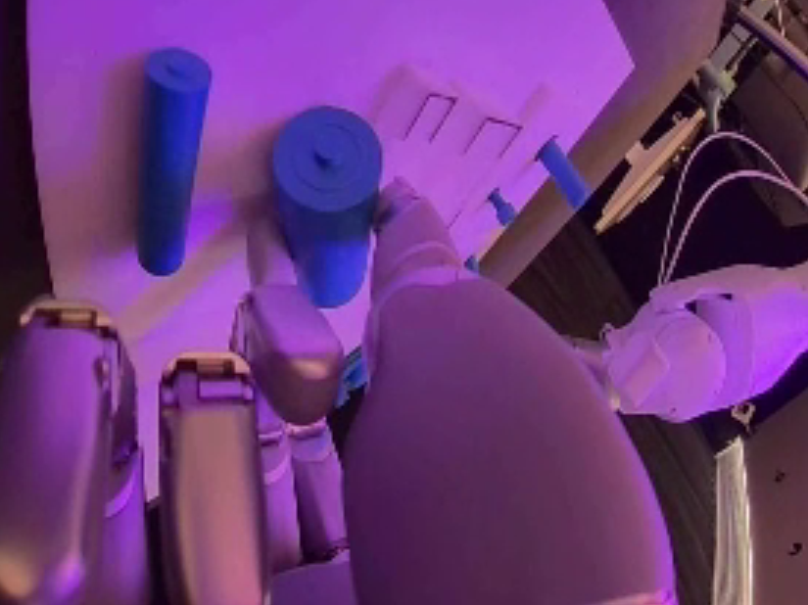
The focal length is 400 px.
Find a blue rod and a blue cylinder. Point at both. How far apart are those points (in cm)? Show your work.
Blue rod: at (174, 154), depth ≈ 7.6 cm
Blue cylinder: at (330, 192), depth ≈ 10.7 cm
Difference in the image plane ≈ 3.1 cm
Depth difference = 10.7 - 7.6 = 3.1 cm
Distance = sqrt(difference in the image plane^2 + depth difference^2) = sqrt(3.1^2 + 3.1^2) = 4.4 cm
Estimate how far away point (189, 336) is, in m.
0.161
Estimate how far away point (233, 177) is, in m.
0.114
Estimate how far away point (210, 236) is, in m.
0.126
